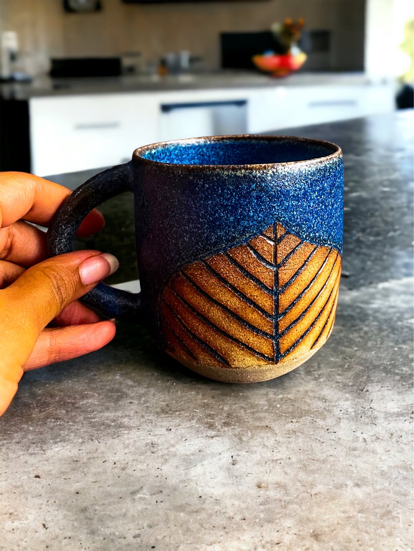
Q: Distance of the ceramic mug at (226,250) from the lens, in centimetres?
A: 35.4 cm or so.
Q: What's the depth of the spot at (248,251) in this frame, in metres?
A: The depth is 0.354 m.
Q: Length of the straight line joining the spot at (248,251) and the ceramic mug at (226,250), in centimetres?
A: That's roughly 0.8 cm.
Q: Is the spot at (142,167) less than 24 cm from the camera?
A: no
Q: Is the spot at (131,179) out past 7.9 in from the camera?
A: yes
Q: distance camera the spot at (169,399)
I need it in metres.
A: I'd estimate 0.389 m.
